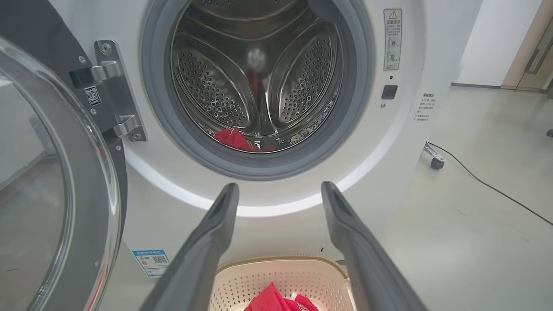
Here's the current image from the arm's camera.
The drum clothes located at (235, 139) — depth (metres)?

0.414 m

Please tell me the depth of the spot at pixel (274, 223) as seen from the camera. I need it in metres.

0.412 m

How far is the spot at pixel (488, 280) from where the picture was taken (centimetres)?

52.0 cm

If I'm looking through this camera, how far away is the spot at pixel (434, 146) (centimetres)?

113.6 cm

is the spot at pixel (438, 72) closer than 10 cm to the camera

no

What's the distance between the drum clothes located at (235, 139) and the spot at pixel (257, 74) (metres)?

0.281 m

